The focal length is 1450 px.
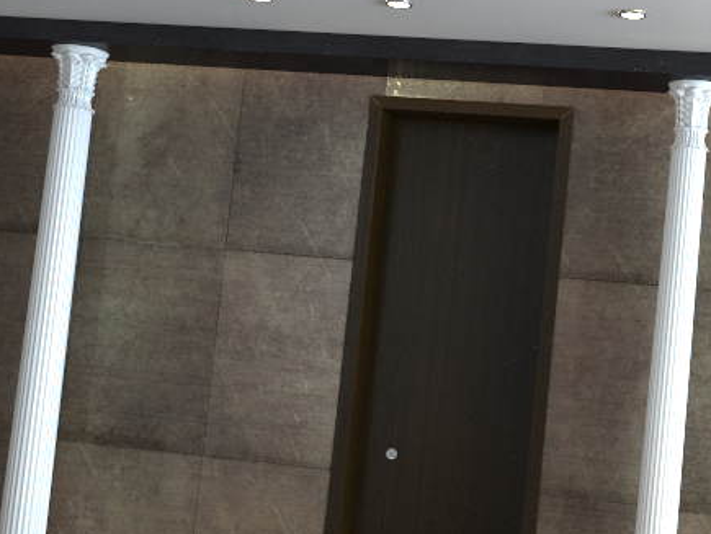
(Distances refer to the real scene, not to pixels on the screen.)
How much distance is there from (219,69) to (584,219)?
77.0 inches

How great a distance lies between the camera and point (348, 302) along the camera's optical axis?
692 centimetres

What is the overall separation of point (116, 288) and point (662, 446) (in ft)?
9.11

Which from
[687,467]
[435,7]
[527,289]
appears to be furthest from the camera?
[527,289]

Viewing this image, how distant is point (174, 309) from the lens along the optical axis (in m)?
7.13

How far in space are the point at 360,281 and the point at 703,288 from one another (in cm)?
161

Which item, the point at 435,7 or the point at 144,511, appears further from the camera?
the point at 144,511

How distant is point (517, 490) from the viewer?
6.88 metres

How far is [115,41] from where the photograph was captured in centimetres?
687

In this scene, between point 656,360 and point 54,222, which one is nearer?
point 656,360

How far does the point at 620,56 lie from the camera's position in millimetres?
6308

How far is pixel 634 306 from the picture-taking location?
6.61 m

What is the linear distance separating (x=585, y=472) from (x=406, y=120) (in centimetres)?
195

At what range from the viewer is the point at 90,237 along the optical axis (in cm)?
727

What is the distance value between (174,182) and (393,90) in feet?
3.87

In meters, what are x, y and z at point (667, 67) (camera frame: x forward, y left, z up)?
(6.25, -1.36, 0.87)

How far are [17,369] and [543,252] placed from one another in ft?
8.77

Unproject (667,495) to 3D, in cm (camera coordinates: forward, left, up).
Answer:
(620, -135, -99)

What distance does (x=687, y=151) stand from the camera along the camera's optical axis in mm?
6329

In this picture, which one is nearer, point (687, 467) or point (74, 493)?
point (687, 467)

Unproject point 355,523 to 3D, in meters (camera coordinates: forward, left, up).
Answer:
(7.05, 0.00, -1.25)

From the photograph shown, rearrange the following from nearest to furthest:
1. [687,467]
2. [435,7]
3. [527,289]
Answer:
[435,7] < [687,467] < [527,289]

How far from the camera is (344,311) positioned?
693 cm
